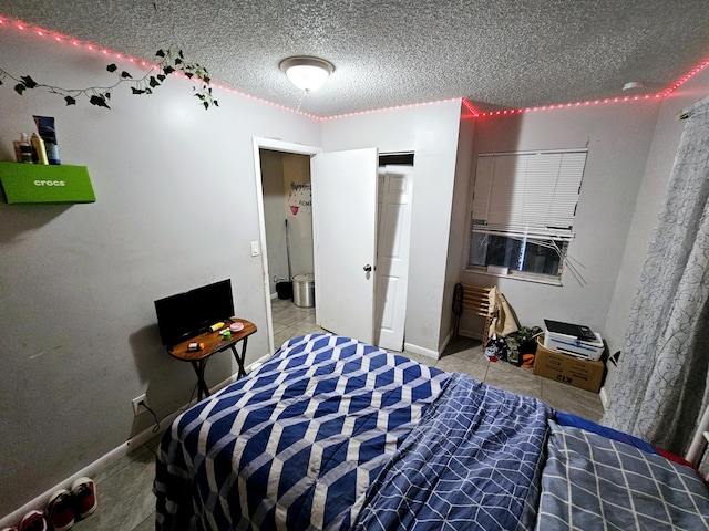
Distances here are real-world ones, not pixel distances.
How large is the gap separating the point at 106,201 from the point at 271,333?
1647 millimetres

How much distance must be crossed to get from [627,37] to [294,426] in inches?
91.0

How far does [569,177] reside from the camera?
8.13 ft

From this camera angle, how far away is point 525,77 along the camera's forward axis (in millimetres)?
1788

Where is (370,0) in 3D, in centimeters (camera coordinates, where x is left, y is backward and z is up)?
(-6, -105, 101)

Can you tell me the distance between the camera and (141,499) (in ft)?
4.94

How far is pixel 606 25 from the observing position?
1198 mm

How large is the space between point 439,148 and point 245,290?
2068 millimetres

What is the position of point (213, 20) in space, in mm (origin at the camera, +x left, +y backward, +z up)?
(609, -1190, 1059)

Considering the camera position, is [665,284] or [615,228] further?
[615,228]

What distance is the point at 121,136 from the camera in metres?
1.53

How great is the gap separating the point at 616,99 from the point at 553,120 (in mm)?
405

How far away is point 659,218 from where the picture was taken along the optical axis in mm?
1458

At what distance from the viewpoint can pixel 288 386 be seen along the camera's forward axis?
55.2 inches

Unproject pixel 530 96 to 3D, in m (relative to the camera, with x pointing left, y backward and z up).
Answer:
(-1.37, -2.15, 1.32)

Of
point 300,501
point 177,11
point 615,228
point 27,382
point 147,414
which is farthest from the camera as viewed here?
point 615,228

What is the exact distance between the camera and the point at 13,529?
1300mm

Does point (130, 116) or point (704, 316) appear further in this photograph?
point (130, 116)

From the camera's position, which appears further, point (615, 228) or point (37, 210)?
point (615, 228)

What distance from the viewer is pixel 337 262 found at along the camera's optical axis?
295 cm

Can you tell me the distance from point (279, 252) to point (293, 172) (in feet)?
4.16

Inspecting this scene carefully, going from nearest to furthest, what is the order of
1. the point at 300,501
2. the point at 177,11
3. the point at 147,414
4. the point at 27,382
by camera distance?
the point at 300,501, the point at 177,11, the point at 27,382, the point at 147,414

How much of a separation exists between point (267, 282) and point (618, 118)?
3238 mm
